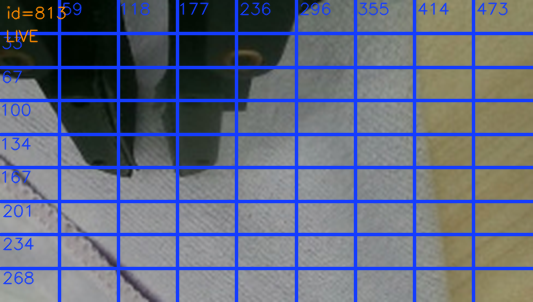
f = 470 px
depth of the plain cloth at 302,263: 114 mm.
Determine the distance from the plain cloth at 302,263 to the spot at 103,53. 68 mm.
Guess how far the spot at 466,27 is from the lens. 103 mm.
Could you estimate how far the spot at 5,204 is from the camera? 131 mm.
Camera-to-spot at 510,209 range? 118 mm.
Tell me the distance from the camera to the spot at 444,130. 109 mm.
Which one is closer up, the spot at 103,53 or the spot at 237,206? The spot at 103,53.
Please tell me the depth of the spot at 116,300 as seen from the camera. 132 mm.
